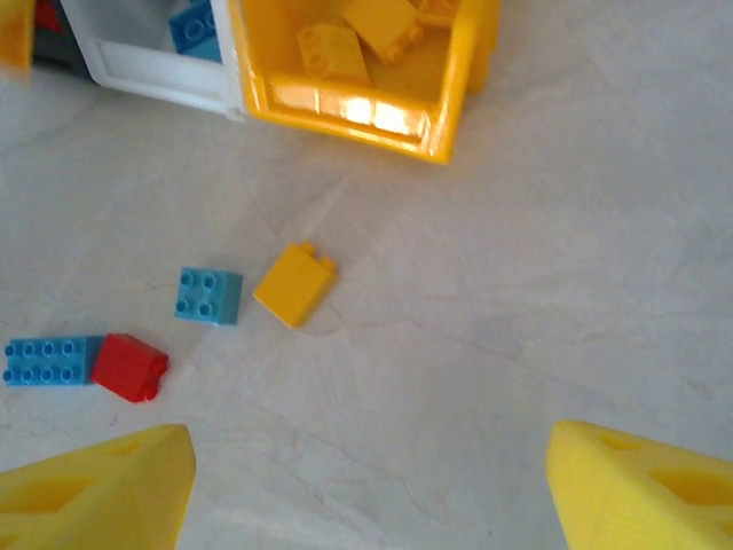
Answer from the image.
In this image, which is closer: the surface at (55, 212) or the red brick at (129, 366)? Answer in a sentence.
Between the surface at (55, 212) and the red brick at (129, 366), the one closer to the camera is the red brick at (129, 366).
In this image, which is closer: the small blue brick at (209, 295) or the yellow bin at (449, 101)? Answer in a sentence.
Between the small blue brick at (209, 295) and the yellow bin at (449, 101), the one closer to the camera is the yellow bin.
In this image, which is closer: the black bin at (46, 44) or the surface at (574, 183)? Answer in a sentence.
Between the black bin at (46, 44) and the surface at (574, 183), the one closer to the camera is the surface at (574, 183).
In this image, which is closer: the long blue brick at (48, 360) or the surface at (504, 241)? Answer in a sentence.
Between the long blue brick at (48, 360) and the surface at (504, 241), the one closer to the camera is the surface at (504, 241).
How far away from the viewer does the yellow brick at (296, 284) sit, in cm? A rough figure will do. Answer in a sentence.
Measured from the camera, the yellow brick at (296, 284) is 25 centimeters away.
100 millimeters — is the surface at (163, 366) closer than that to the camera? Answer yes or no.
No.
